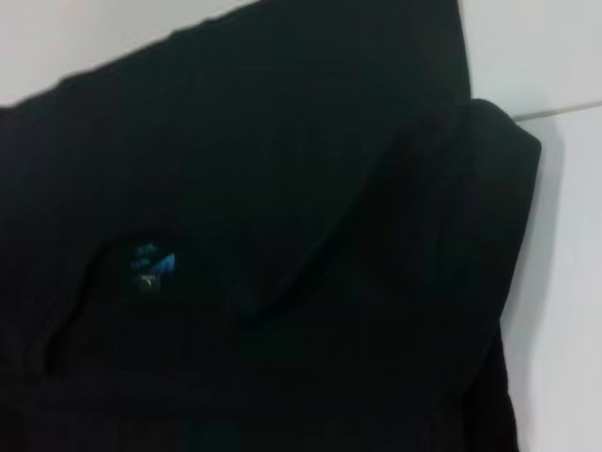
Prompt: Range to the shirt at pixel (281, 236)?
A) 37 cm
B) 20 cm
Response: A

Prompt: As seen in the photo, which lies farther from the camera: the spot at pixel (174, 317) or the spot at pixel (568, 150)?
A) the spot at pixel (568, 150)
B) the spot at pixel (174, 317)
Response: B

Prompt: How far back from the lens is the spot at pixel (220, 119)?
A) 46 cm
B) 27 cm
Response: A

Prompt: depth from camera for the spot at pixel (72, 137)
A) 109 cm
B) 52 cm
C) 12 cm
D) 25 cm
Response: B

